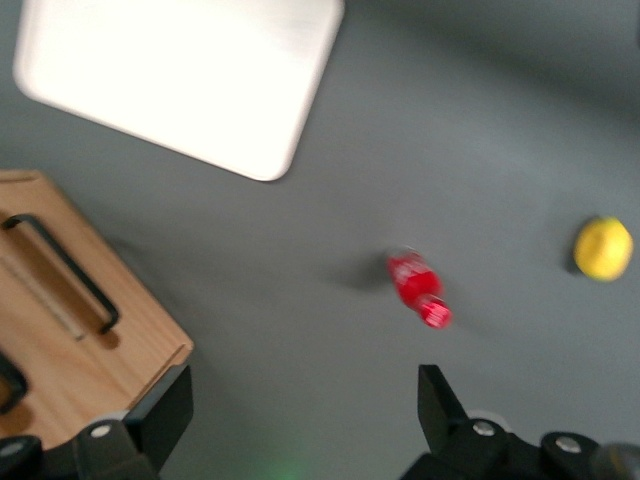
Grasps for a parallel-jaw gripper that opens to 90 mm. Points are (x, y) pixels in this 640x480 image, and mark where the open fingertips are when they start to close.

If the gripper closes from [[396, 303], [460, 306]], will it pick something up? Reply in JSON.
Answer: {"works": true}

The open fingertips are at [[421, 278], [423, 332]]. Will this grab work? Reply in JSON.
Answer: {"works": true}

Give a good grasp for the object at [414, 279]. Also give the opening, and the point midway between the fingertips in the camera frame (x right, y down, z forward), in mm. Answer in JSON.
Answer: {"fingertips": [[397, 309], [459, 297]], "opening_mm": 68, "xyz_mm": [112, 68, 416]}

